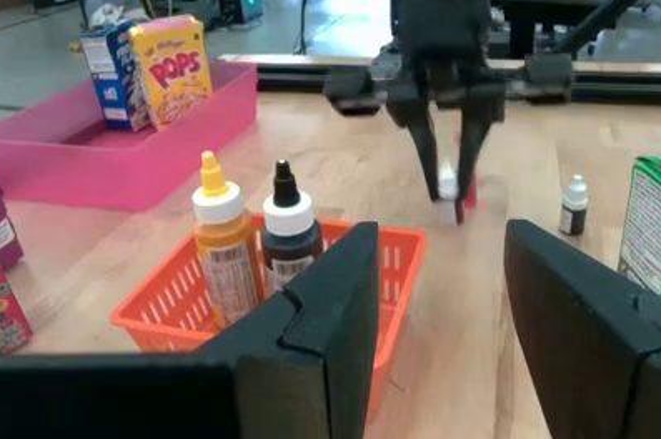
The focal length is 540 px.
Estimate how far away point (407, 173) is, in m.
0.53
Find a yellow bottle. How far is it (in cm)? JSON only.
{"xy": [223, 231], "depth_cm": 31.1}
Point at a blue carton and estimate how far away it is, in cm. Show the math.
Position in the image: (109, 40)
Endpoints: (109, 25), (120, 128)
Span in pixels = √((120 - 109)² + (128 - 25)²) = 104 px
True span ≈ 12.2 cm
Distance = focal length × true span / span in pixels = 540 × 12.2 / 104 = 63.3 cm
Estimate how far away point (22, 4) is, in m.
5.64
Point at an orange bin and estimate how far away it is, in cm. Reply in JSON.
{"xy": [168, 290], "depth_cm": 32.3}
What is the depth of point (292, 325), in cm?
6.4
